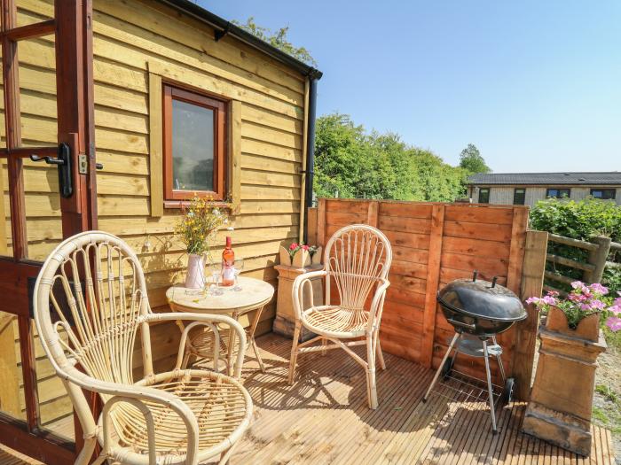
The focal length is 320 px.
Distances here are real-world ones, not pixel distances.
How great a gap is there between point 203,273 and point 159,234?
0.39 m

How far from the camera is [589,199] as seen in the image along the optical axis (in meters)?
4.35

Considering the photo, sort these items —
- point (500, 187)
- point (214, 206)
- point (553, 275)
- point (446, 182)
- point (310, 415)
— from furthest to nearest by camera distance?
point (500, 187) > point (446, 182) > point (553, 275) > point (214, 206) > point (310, 415)

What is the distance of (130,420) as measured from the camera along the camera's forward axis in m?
1.10

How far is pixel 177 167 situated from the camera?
227 cm

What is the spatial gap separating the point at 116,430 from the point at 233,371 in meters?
0.43

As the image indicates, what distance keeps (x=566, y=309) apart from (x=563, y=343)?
186 mm

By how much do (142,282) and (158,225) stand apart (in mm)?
871

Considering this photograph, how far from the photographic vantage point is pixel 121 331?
1.25 m

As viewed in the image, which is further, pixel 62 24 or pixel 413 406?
pixel 413 406

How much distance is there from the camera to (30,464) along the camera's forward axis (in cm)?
149

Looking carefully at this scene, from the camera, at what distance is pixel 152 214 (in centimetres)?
207

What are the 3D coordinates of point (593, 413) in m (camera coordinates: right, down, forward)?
(1.79, 1.14, 2.05)

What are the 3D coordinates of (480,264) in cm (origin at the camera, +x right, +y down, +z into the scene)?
(120, 22, 228)

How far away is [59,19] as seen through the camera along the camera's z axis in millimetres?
1048

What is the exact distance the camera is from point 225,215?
7.82 ft

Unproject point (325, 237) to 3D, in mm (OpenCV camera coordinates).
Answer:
(140, 51, 3094)

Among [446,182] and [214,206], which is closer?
[214,206]

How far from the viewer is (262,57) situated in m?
2.72

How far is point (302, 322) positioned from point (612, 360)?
9.06 ft

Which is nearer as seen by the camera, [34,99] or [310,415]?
[34,99]

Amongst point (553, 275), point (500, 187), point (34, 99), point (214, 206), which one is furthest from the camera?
point (500, 187)

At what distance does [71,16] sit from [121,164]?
982 millimetres
